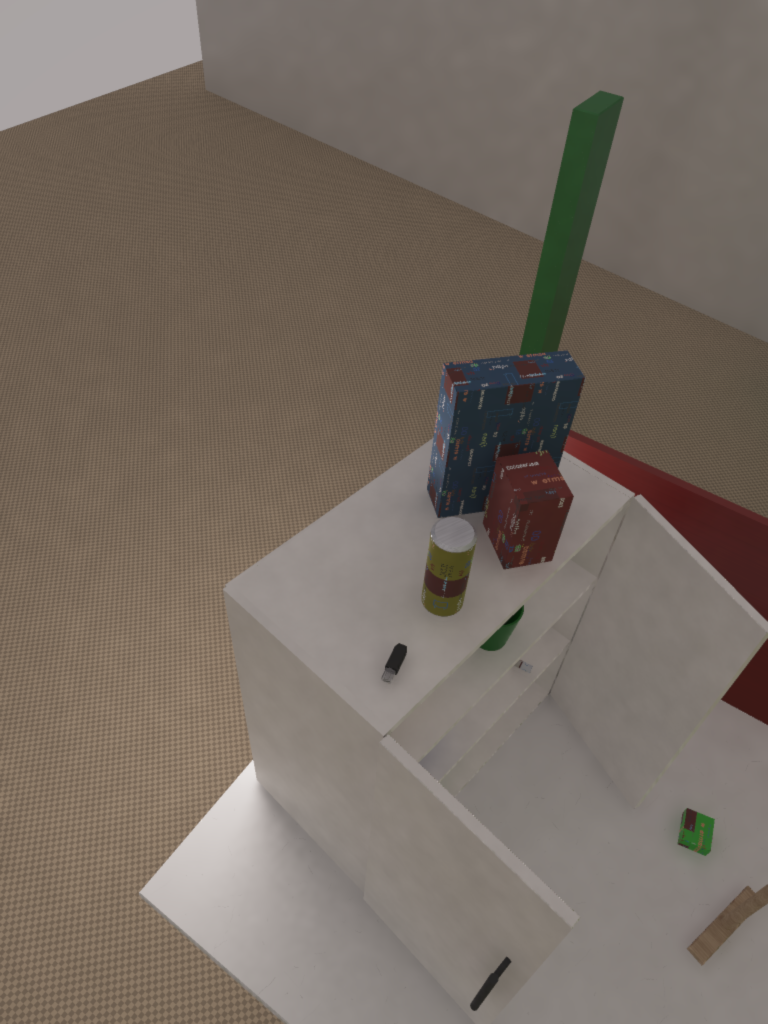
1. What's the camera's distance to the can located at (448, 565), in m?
Around 0.87 meters.
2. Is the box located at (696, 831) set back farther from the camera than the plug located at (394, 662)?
Yes.
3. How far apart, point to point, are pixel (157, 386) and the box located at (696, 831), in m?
Around 2.56 meters.
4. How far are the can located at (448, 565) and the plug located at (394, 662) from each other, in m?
Around 0.13 meters.
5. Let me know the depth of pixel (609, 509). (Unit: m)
Around 1.08 meters.
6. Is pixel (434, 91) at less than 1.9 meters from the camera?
No.
